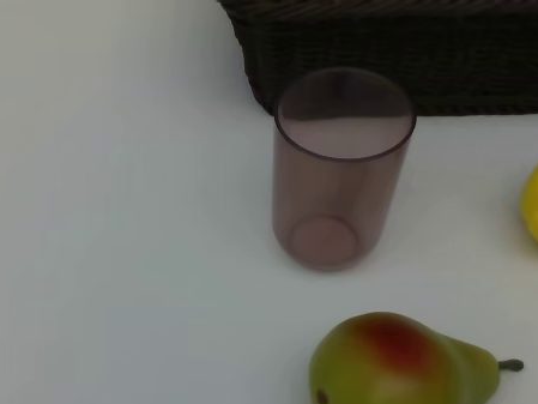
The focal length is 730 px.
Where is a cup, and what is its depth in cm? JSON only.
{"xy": [340, 166], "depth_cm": 34.9}
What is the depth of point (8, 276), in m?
0.43
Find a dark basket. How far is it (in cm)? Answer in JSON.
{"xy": [428, 66], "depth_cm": 45.8}
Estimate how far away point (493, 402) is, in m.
0.39
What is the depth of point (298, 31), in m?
0.44
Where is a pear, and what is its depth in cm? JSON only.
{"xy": [392, 389], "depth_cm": 31.7}
